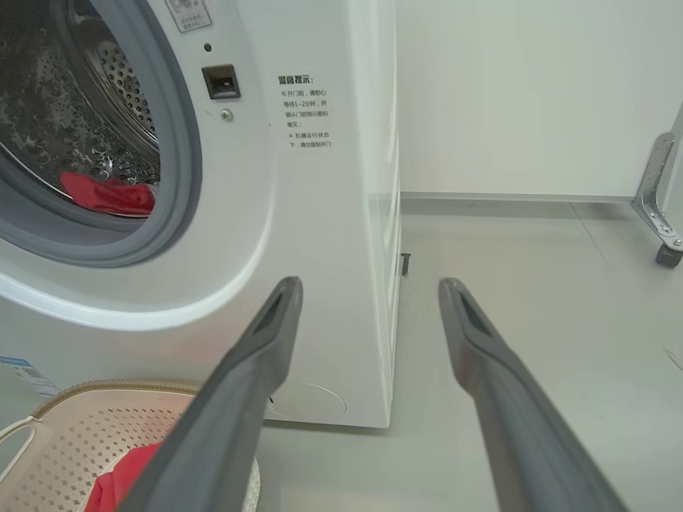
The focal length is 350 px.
How far into the scene is the point at (281, 331), counting from the camera, in mm?
About 83 millimeters
Estimate depth: the point at (335, 146). [mm]
About 223 millimeters
By what amount is the castered leg at (656, 217) deeper than the point at (55, 80), in mm?
About 202 millimeters
